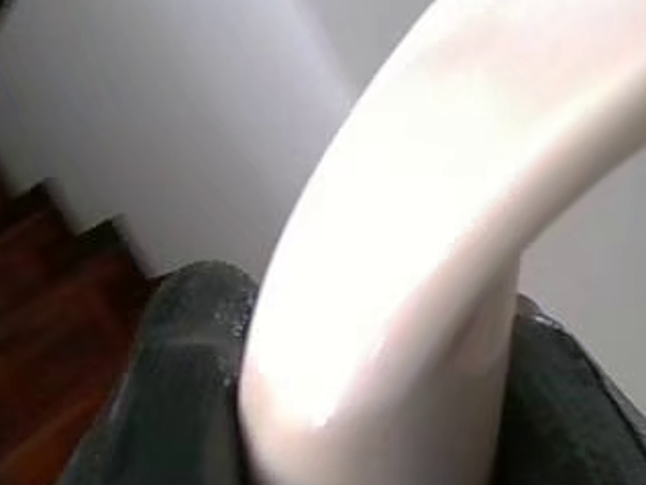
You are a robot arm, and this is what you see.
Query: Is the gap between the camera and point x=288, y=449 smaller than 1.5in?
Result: No
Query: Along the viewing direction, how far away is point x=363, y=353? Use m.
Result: Point x=363, y=353 sits about 0.055m away.
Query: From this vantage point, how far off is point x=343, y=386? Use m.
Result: Roughly 0.056m from the viewpoint.
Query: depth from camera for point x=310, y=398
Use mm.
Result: Roughly 57mm.
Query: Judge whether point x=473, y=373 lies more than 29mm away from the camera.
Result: Yes
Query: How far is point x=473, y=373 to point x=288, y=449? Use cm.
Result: About 1.4cm.
